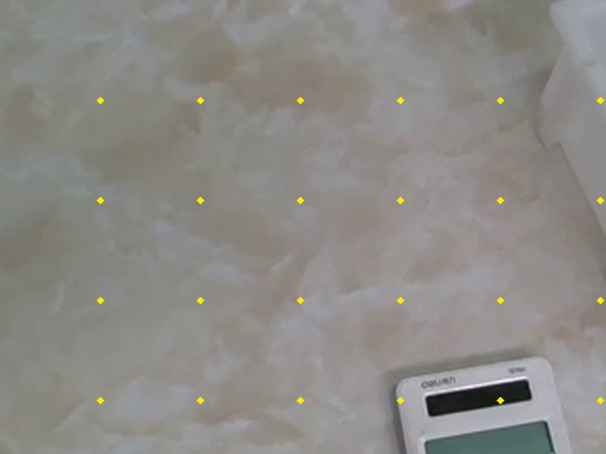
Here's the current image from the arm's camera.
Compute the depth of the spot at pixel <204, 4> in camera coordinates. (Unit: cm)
46.1

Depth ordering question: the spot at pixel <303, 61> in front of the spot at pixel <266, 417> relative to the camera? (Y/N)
N

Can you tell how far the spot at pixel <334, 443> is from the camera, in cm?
35.8

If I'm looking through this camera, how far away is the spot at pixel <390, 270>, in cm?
39.0

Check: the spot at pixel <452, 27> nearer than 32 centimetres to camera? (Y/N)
N

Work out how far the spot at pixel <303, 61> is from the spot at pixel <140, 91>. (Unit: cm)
9.7

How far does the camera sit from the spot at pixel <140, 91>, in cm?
44.1

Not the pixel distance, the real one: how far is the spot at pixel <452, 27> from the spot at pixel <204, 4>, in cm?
15.0

